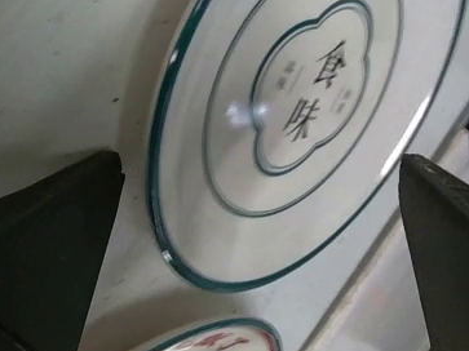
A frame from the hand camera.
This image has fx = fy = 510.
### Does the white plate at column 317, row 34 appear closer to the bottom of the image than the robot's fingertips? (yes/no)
No.

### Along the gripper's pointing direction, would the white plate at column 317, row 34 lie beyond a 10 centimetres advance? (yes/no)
no

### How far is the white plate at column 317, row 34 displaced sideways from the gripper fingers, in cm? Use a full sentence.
The side-to-side move that centers the gripper on the white plate at column 317, row 34 is 2.1 centimetres right.

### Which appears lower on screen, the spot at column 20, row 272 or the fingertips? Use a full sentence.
In the photo, the spot at column 20, row 272 appears lower than the fingertips.

